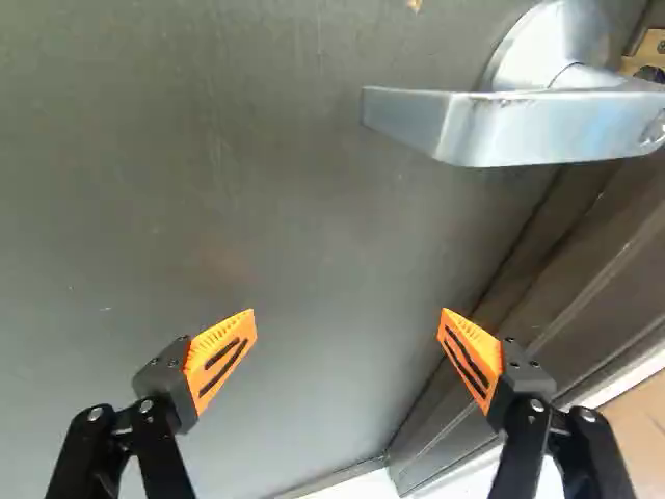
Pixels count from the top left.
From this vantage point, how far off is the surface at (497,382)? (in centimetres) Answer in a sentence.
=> The distance between the lens and the surface at (497,382) is 11.4 cm.
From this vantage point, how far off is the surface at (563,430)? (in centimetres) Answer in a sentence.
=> The distance between the lens and the surface at (563,430) is 9.9 cm.
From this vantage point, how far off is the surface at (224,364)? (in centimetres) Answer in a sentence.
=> The distance between the lens and the surface at (224,364) is 15.2 cm.
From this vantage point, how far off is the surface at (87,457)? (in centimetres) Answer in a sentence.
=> The distance between the lens and the surface at (87,457) is 8.3 cm.
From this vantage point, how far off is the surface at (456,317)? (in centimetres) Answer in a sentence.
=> The distance between the lens and the surface at (456,317) is 16.1 cm.
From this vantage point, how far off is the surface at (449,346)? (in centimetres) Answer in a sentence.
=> The distance between the lens and the surface at (449,346) is 16.7 cm.
